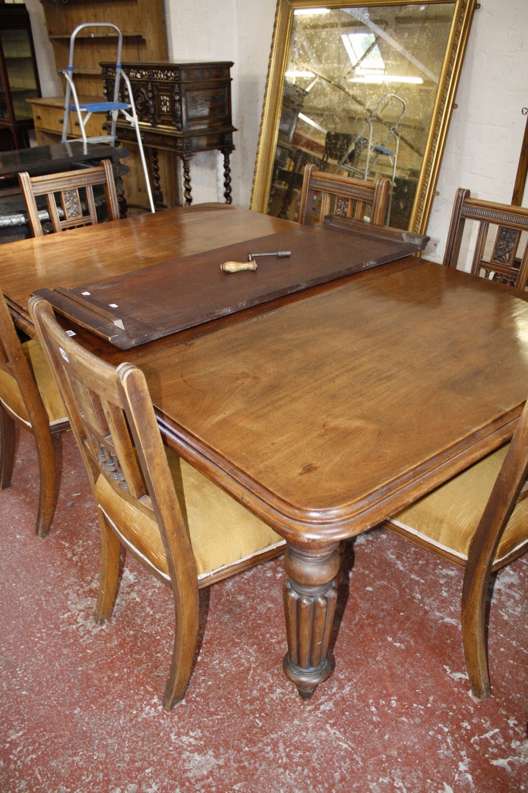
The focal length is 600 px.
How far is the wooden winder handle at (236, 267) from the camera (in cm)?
166.2
